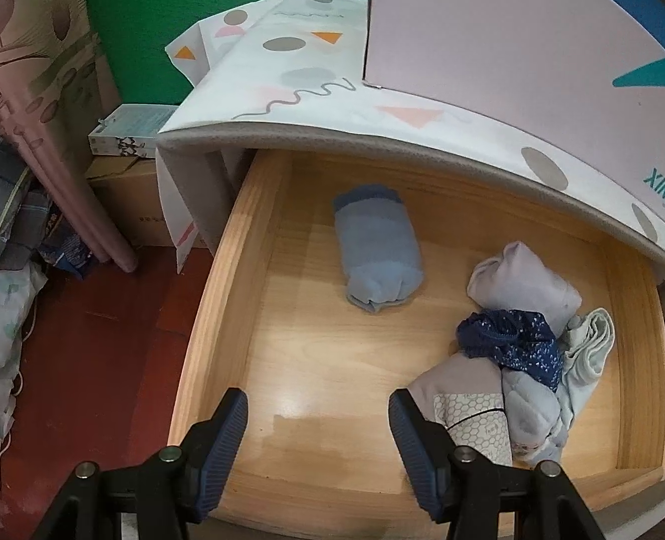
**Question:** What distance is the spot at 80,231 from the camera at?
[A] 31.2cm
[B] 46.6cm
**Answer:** [B] 46.6cm

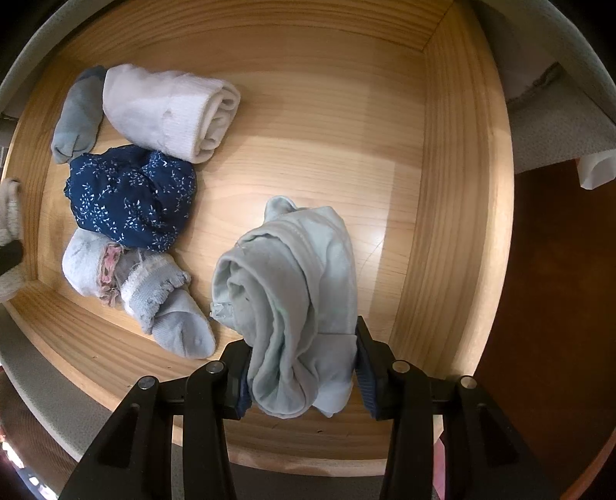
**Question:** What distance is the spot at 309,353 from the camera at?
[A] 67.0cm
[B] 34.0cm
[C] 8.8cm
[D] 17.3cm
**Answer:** [C] 8.8cm

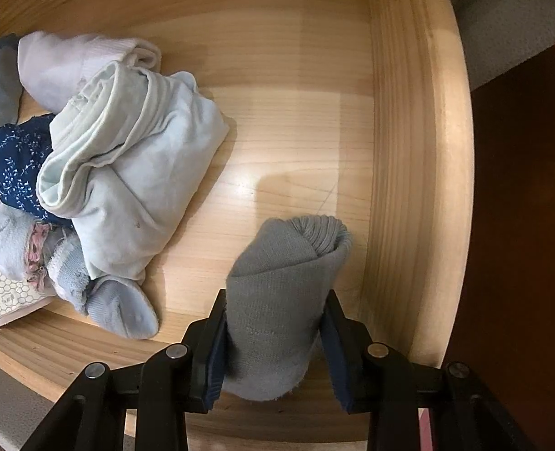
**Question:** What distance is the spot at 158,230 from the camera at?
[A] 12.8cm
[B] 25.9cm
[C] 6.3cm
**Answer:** [A] 12.8cm

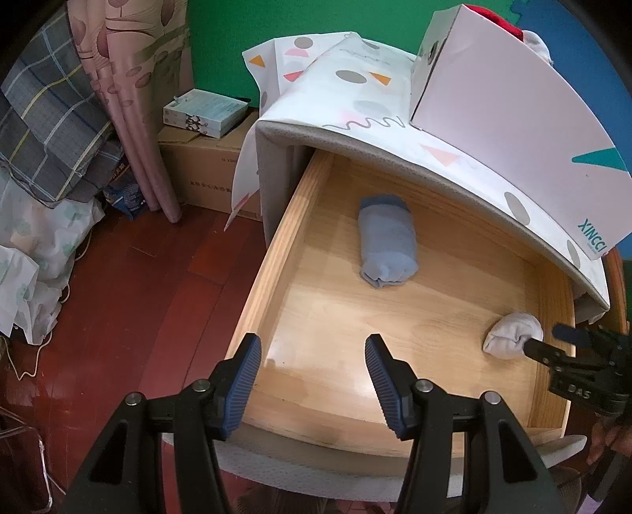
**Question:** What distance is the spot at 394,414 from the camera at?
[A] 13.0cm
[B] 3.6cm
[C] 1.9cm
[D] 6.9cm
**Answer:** [D] 6.9cm

